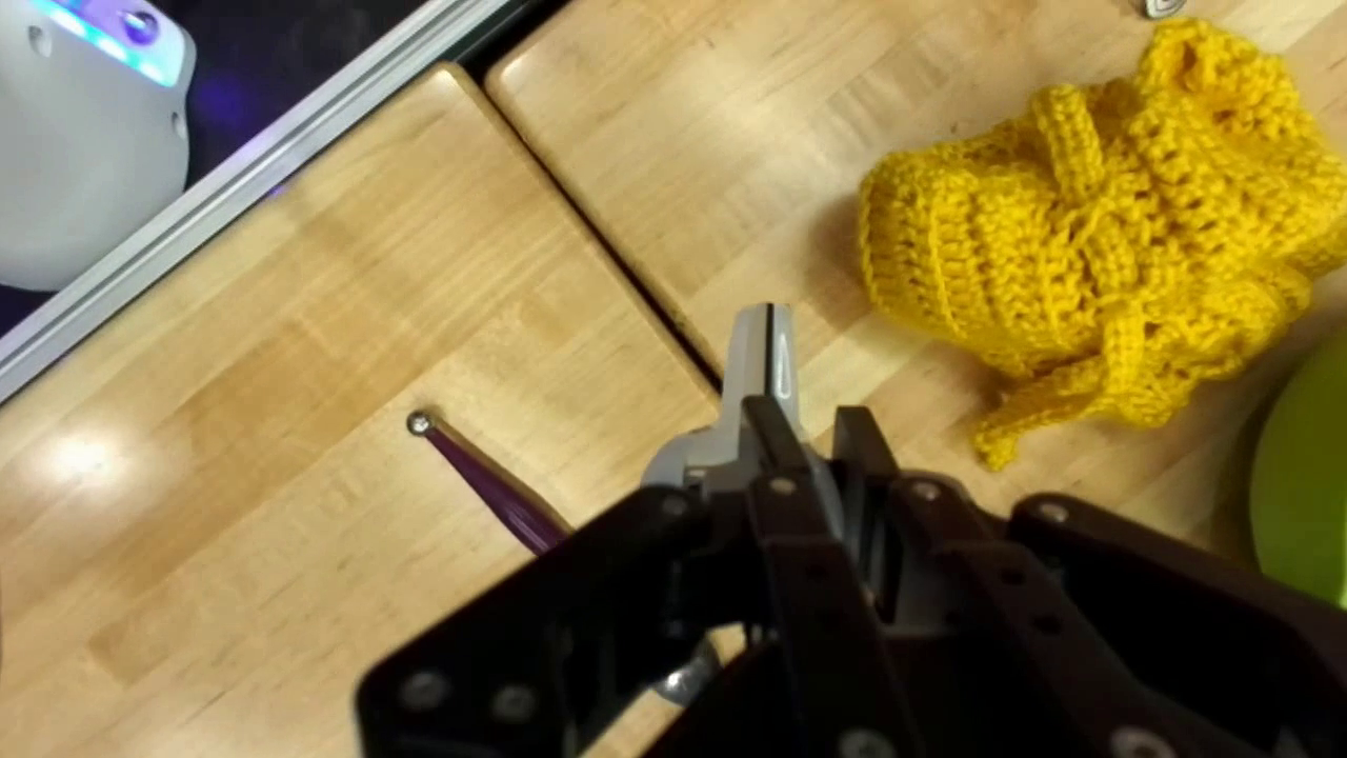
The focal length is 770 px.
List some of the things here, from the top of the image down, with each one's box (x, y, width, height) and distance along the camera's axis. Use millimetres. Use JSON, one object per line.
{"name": "yellow crocheted cloth", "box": [859, 20, 488, 448], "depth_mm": 245}
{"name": "green bowl", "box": [1250, 335, 97, 274], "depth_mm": 261}
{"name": "purple stylus tool", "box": [407, 410, 162, 145], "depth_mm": 317}

